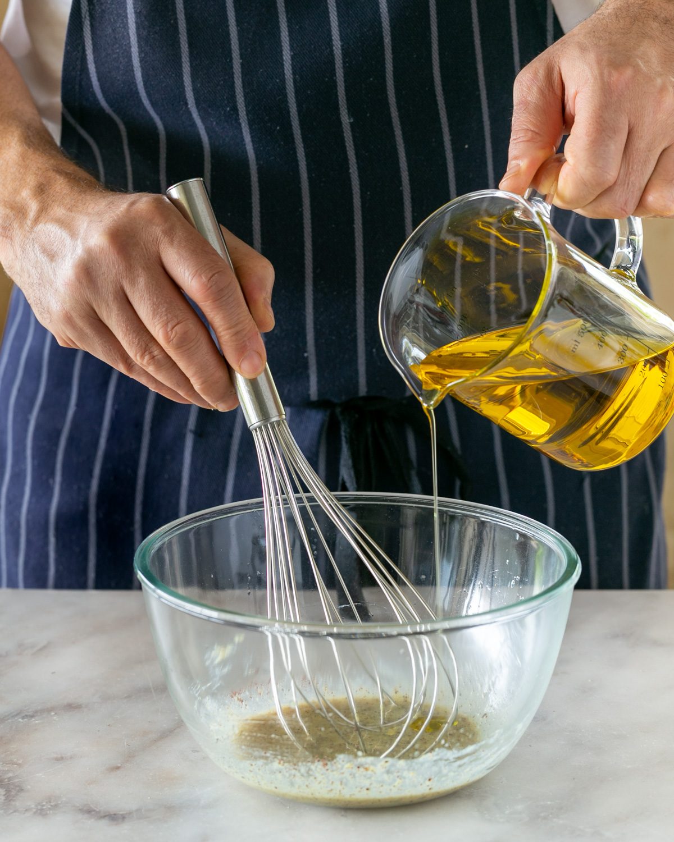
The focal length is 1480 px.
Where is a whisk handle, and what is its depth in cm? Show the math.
Position in the image: (208, 227)
Endpoints: (188, 178), (267, 422)
Size in pixels = √((267 − 188)² + (422 − 178)²) = 256 px
Actual size ≈ 13.1 cm
Distance = focal length × actual size ÷ size in pixels = 1480 × 13.1 ÷ 256 = 75.7 cm
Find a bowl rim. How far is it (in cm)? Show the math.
Position in the image: (355, 626)
Endpoints: (140, 576), (578, 569)
Size in pixels = √((578 − 140)² + (576 − 569)²) = 438 px
Actual size ≈ 19.9 cm
Distance = focal length × actual size ÷ size in pixels = 1480 × 19.9 ÷ 438 = 67.2 cm
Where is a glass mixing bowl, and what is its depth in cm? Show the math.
Position in the image: (367, 655)
Endpoints: (158, 655), (559, 638)
Size in pixels = √((559 − 158)² + (655 − 638)²) = 401 px
Actual size ≈ 18.9 cm
Distance = focal length × actual size ÷ size in pixels = 1480 × 18.9 ÷ 401 = 69.8 cm
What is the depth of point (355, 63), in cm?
94.6
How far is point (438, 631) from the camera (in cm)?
63.7
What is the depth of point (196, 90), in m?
0.96
